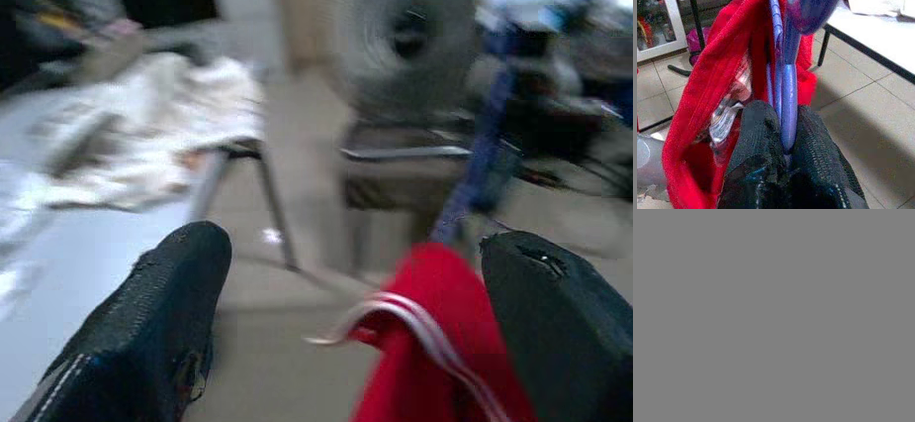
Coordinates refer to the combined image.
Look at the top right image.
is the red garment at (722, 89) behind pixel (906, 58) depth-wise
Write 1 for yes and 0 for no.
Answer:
0
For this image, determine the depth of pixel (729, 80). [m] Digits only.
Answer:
0.157
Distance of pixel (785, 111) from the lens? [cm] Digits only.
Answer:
7.8
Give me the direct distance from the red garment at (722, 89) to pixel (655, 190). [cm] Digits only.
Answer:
31.4
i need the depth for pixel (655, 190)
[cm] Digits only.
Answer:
38.4
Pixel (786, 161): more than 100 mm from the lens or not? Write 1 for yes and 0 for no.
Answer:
0
